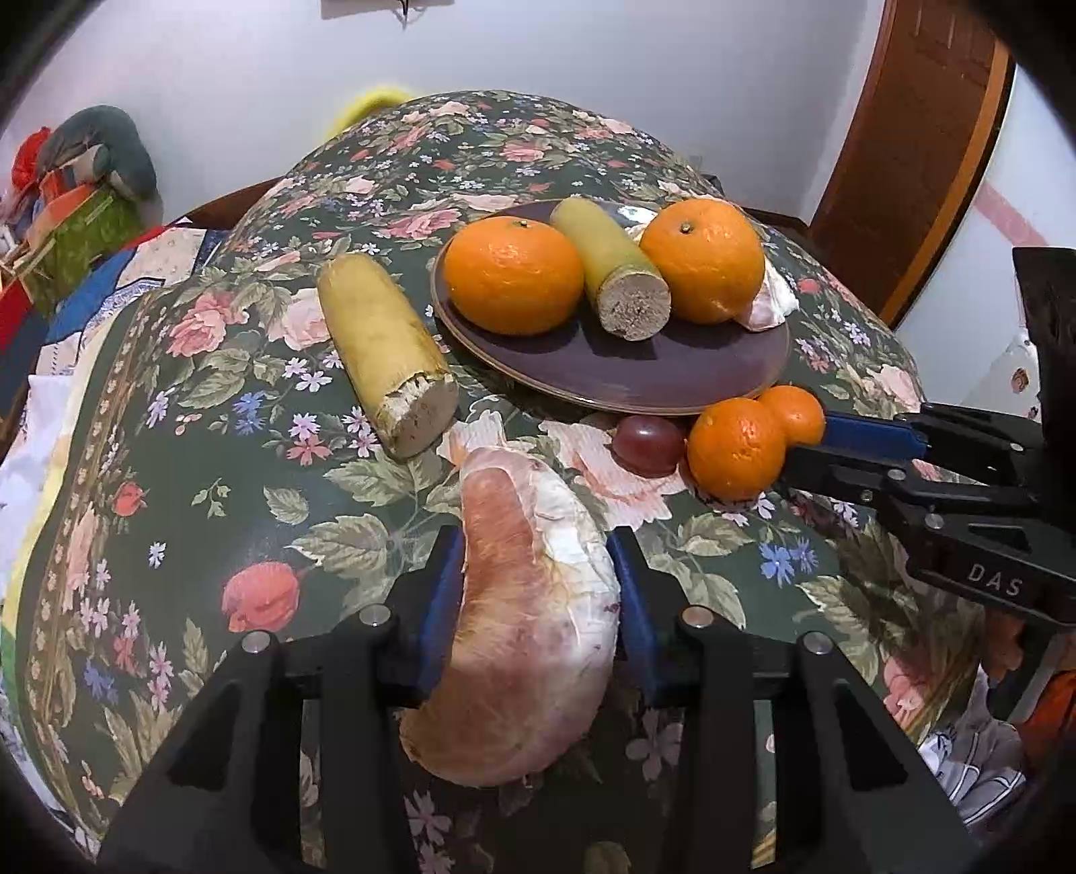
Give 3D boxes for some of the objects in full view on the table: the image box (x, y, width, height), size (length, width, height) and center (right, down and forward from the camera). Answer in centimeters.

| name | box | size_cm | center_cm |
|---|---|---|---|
| red grape | [610, 415, 75, 63] | [2.5, 1.7, 1.9] | [3.9, 0.5, 14.6] |

